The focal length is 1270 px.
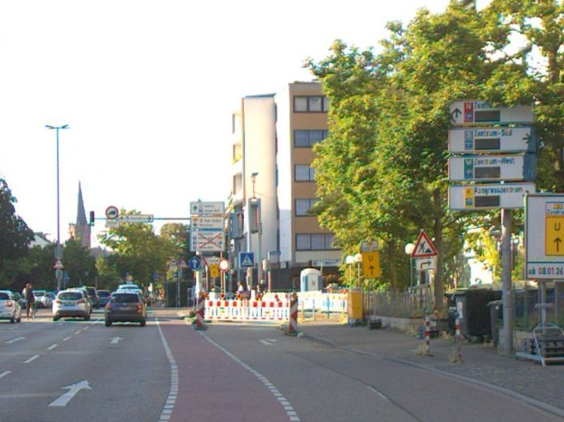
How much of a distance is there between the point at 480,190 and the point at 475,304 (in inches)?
254

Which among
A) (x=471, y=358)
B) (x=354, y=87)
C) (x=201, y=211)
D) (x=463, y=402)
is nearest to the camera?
(x=463, y=402)

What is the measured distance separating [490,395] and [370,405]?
7.83ft

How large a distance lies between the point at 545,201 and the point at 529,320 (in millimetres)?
3958

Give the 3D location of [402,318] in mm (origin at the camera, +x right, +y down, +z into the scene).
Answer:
(3952, 3363, 41563)

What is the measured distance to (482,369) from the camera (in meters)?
22.2

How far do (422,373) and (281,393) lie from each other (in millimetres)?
4691

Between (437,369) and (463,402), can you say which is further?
(437,369)

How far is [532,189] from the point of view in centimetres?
2515

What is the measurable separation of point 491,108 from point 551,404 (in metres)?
11.2

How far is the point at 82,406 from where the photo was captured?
16.3 metres

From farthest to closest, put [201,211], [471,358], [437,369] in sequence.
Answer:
[201,211] > [471,358] > [437,369]

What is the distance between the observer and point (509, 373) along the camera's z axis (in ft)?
69.8

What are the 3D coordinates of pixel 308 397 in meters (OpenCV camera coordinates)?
(0.38, 2.51, 17.85)

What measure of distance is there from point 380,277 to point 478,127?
25024 mm

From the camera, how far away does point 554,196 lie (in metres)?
24.6

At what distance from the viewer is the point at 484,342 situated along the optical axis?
1235 inches

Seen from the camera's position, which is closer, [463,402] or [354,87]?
[463,402]

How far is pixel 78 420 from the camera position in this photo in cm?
1470

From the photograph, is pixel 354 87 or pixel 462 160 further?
pixel 354 87

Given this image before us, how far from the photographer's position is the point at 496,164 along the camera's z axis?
88.3ft

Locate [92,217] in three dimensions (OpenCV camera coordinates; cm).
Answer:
(-1050, 32, 6986)

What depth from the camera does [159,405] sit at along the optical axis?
16386mm
